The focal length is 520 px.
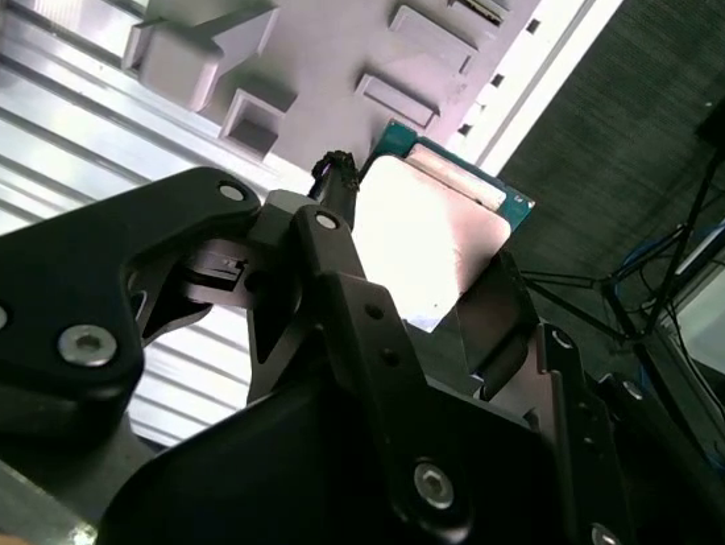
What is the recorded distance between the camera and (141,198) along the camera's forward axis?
9.3 cm

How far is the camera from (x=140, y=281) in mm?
85

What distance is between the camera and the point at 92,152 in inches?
15.89

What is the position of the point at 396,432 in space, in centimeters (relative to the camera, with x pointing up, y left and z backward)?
(-2.1, -0.4, -6.9)

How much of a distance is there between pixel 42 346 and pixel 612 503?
80mm

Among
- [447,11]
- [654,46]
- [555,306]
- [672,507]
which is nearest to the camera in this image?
[672,507]

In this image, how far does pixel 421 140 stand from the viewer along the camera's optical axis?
13.5 centimetres

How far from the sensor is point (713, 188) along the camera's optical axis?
121.8 cm

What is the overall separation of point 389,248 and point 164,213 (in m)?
0.07

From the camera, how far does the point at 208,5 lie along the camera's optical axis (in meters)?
0.33

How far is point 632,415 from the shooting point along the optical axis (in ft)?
0.35

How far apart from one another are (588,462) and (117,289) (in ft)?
0.25

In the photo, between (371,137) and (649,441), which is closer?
(649,441)

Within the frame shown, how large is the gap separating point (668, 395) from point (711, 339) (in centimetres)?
52.0

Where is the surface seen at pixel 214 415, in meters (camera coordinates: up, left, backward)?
(-0.148, 0.154, -0.553)

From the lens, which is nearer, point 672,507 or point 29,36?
point 672,507

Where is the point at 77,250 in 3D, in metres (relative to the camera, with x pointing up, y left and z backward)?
(0.003, 0.041, -0.077)

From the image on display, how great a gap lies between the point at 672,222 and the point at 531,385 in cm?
141.0

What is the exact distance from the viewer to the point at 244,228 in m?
0.10

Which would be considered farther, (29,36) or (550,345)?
(29,36)

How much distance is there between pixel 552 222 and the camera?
1314 millimetres

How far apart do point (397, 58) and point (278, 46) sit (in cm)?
7.9

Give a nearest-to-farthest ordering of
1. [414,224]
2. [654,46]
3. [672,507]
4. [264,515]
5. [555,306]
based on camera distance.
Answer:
[264,515] < [672,507] < [414,224] < [654,46] < [555,306]
